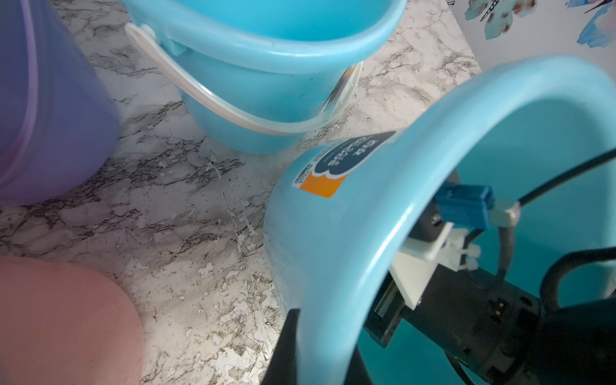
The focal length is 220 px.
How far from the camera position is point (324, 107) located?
19.2cm

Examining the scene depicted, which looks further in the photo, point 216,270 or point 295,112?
point 216,270

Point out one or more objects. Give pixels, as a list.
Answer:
- sticker (336,166)

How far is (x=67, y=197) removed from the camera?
8.44 inches

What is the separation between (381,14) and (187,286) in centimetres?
28.3

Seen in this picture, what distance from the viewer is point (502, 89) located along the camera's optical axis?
0.202 ft

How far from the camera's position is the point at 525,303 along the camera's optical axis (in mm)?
123

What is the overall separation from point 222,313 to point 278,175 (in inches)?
6.32

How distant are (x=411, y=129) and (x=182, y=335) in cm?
26.5

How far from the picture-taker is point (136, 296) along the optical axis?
21.3 centimetres

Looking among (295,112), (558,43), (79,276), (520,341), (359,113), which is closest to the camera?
(520,341)

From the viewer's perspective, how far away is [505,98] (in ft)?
0.20

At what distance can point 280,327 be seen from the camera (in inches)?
9.57

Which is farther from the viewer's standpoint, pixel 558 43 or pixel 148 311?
pixel 558 43

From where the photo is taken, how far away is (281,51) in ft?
0.36

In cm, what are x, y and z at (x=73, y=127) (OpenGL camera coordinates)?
(-18.4, 5.0, -16.7)

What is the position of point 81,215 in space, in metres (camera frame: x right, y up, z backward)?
(-0.229, -0.018, -0.214)

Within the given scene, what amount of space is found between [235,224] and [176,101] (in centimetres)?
16.2
